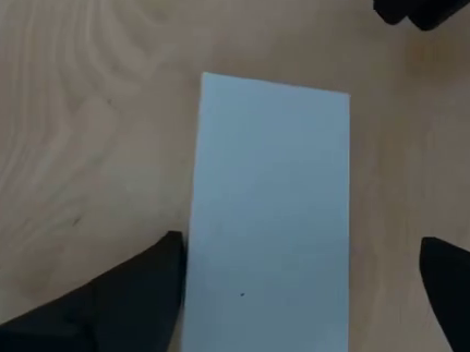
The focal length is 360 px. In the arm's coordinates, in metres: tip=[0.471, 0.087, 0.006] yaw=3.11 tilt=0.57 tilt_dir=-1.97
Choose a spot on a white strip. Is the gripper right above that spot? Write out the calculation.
White strip: at (267, 276)
Spot straight below the gripper: (297, 249)
Error right in the picture: about -0.010 m
Error up in the picture: about -0.007 m
Picture right, in the arm's axes = (cos(yaw), sin(yaw)) = (cos(3.11), sin(3.11)) = (-1.000, 0.032)
Picture up, in the arm's axes = (-sin(yaw), cos(yaw)) = (-0.032, -1.000)
Move = error right * picture right + error up * picture up = -0.010 * (-1.000, 0.032) + (-0.007) * (-0.032, -1.000) = (0.010, 0.007) m
New position = tip + move = (0.471, 0.087) + (0.010, 0.007) = (0.481, 0.094) m
Length of the move = sqrt(0.010^2 + 0.007^2) = 0.012 m
Lined up (within 0.02 m)? 0.012 < 0.02, so yes
